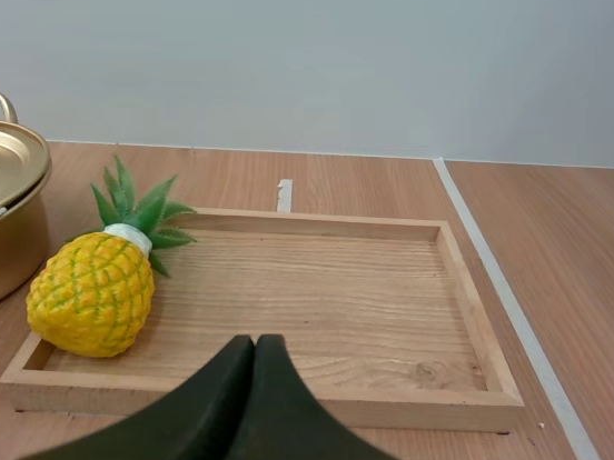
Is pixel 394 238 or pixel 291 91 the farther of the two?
pixel 291 91

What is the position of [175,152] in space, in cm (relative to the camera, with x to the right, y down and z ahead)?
(-14.1, -8.3, 46.2)

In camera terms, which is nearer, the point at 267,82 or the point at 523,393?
the point at 523,393

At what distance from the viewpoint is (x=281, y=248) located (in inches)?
12.84

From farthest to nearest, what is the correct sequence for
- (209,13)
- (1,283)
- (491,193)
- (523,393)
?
(491,193)
(209,13)
(1,283)
(523,393)

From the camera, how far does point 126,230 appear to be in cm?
25.5

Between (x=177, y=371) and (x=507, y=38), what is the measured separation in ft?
1.297

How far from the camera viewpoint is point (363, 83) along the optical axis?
1.398 ft

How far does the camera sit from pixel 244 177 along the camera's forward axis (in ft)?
1.398

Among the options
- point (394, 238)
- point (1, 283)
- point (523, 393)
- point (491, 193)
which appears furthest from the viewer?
point (491, 193)

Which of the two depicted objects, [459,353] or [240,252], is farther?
[240,252]

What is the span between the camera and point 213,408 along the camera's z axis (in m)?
0.071

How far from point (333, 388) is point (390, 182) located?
0.848 feet

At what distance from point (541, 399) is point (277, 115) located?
340 millimetres

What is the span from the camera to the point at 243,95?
0.435 m

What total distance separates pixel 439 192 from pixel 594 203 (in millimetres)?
152

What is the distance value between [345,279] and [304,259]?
0.035 meters

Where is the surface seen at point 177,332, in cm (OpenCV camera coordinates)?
(-7.8, 6.2, 25.8)

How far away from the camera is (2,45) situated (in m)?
0.405

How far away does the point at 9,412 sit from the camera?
220mm

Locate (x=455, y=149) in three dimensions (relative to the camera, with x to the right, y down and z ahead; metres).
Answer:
(0.162, -0.088, 0.470)

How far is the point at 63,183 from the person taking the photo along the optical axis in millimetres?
401

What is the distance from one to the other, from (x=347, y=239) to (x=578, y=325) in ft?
0.559
